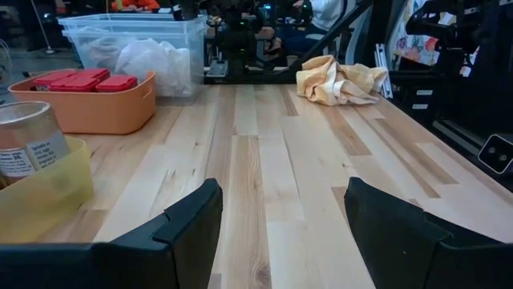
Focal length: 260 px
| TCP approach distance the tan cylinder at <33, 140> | 13.5 centimetres |
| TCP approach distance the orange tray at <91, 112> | 31.6 centimetres |
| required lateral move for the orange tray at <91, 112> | left |
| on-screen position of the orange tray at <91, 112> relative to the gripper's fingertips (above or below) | above |
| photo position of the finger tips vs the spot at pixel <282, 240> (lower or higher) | higher |
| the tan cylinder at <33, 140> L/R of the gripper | left |
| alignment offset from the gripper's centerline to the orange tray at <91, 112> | 28.4 centimetres to the left and 3.5 centimetres down |
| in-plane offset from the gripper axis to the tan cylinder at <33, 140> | 22.6 centimetres to the left and 2.2 centimetres down |
